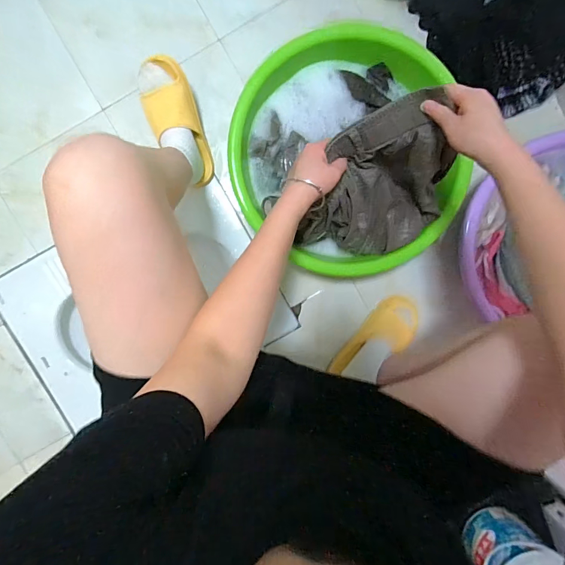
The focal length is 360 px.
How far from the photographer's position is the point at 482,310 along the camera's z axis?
706mm

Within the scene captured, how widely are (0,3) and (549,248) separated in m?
1.089

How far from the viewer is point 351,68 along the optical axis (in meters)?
0.695

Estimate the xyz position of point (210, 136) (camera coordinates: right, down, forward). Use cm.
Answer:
(-15.8, -32.4, 77.9)

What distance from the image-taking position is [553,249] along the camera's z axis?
35.0 cm

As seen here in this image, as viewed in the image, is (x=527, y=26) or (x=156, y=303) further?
(x=527, y=26)

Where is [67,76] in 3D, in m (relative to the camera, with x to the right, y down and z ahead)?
(-0.474, -0.454, 0.759)

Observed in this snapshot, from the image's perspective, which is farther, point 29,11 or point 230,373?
point 29,11

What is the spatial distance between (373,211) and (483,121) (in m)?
0.231

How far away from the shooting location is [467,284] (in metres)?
0.718

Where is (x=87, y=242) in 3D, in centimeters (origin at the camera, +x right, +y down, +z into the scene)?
(-18.0, -3.7, 32.6)

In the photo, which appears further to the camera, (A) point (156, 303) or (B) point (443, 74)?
(B) point (443, 74)

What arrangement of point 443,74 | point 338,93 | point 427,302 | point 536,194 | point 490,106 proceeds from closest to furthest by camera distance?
point 536,194, point 490,106, point 443,74, point 338,93, point 427,302

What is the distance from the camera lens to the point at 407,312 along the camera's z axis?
845 mm

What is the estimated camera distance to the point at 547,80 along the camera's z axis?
2.359ft

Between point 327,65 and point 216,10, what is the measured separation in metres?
0.298

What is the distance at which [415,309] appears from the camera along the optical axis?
84.9cm

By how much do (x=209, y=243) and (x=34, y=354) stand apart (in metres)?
0.485

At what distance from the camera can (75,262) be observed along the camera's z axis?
335 millimetres

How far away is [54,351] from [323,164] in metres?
0.772

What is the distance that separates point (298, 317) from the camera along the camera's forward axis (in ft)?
2.795

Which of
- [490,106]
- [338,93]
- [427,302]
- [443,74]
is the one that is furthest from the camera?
[427,302]

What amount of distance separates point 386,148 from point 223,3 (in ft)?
1.840
